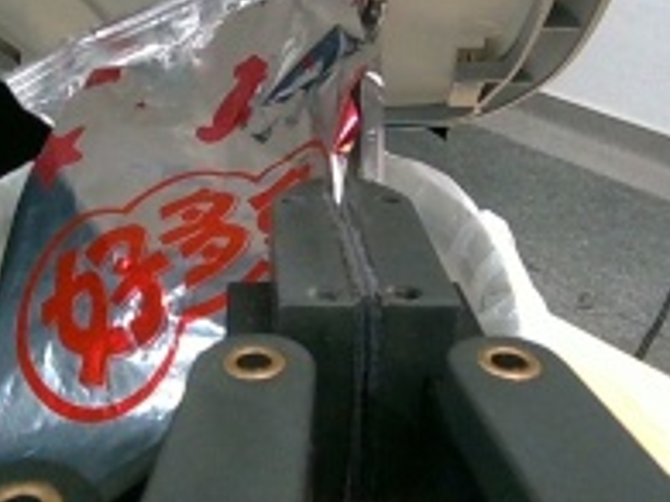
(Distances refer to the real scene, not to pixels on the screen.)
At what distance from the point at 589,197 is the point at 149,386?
1721 mm

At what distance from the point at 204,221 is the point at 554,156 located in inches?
71.85

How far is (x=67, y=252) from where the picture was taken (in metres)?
0.124

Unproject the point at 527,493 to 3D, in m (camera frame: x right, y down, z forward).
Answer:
(0.014, 0.018, 0.059)

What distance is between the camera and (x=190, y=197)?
5.06 inches

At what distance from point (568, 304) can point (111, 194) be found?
1.421 m

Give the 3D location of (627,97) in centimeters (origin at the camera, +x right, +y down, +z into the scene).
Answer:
(67.7, -35.9, 178.2)

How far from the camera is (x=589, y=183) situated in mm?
1757

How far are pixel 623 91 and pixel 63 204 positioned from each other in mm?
1832

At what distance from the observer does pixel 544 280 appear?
1513 mm

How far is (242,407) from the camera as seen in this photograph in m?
0.065

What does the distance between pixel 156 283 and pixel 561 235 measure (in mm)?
1580

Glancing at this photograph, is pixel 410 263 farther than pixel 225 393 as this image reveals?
Yes

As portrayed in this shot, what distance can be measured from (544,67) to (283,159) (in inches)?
3.52

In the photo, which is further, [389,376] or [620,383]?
[620,383]

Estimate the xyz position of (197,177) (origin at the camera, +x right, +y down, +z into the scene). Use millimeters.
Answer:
(-25, -13, 132)

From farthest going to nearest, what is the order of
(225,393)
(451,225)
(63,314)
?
(451,225)
(63,314)
(225,393)

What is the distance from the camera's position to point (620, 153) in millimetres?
1850

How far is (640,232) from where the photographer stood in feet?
5.331

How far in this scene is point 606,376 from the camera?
0.504 m

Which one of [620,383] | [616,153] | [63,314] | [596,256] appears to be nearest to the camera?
[63,314]

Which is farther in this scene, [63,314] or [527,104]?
[527,104]

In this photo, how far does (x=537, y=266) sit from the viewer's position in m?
1.542
